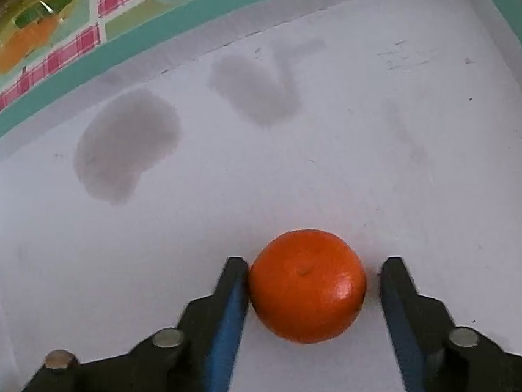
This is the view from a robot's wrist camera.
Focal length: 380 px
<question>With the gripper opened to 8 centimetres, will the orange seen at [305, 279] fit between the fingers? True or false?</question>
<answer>true</answer>
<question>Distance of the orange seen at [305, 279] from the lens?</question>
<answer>Judging by eye, the orange seen at [305, 279] is 10.3 centimetres from the camera.</answer>
